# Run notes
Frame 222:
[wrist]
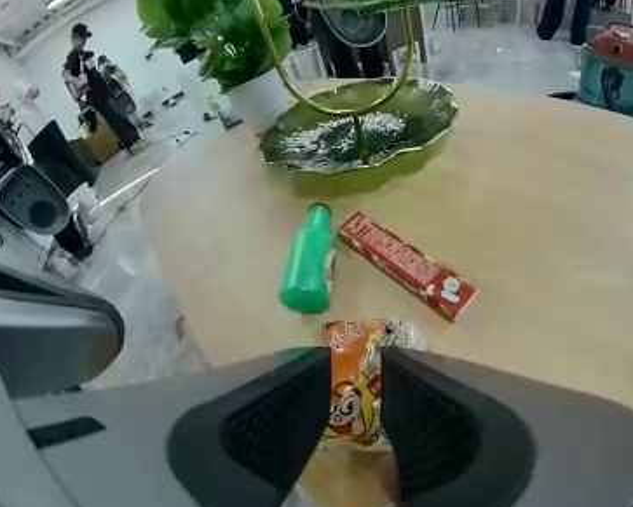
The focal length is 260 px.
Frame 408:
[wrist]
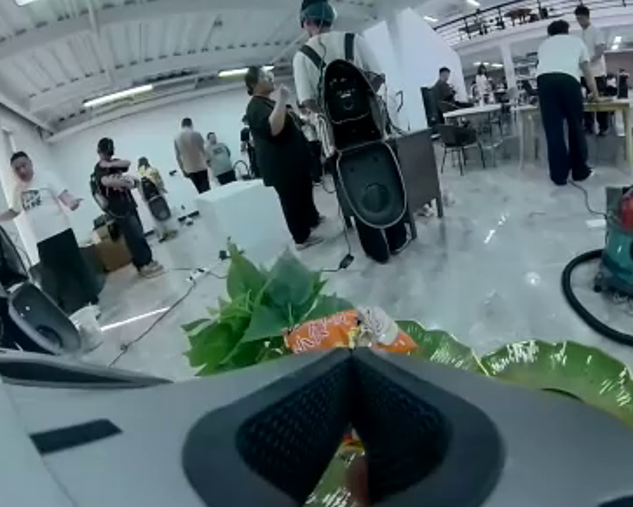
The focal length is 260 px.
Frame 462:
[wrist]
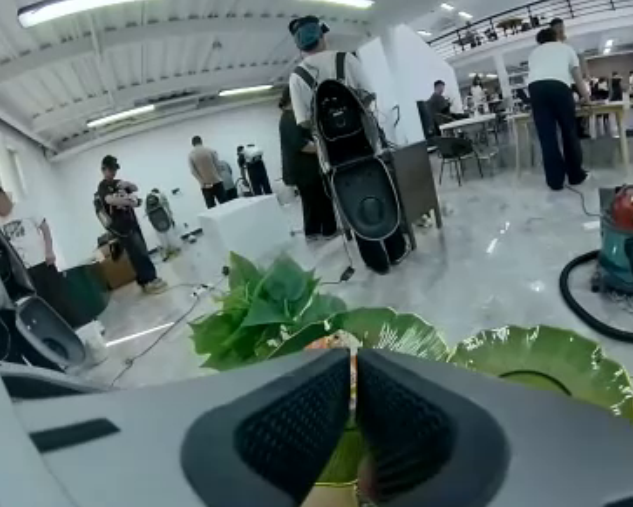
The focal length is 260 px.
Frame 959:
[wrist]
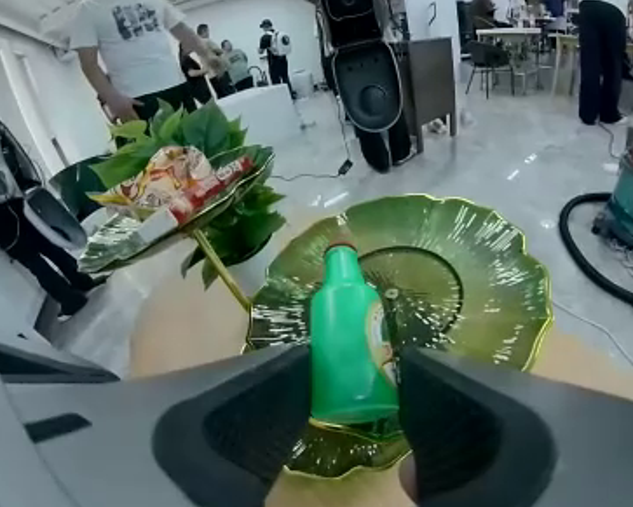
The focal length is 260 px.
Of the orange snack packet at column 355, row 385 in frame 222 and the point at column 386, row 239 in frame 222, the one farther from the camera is the point at column 386, row 239 in frame 222.
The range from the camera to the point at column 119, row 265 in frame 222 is 51 inches.
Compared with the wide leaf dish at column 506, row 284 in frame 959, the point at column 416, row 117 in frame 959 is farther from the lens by 52 inches.
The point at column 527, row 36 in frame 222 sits 61 inches from the camera.
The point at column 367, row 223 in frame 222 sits 8 inches from the camera.
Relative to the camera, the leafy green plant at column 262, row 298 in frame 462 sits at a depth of 13 inches.
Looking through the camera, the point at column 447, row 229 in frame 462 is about 79 inches away.
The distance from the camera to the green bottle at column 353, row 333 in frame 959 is 4 inches.
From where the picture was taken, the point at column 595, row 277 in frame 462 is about 32 inches away.
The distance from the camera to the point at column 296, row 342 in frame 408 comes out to 6 inches.
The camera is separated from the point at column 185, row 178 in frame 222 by 17 inches.
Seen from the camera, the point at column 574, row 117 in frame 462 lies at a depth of 58 inches.
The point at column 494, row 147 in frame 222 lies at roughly 9 inches from the camera.
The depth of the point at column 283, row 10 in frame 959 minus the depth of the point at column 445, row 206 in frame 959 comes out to 143 inches.
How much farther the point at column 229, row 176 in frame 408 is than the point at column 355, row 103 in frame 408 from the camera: 142 inches.
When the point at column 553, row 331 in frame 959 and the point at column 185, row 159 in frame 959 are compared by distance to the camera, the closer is the point at column 185, row 159 in frame 959.
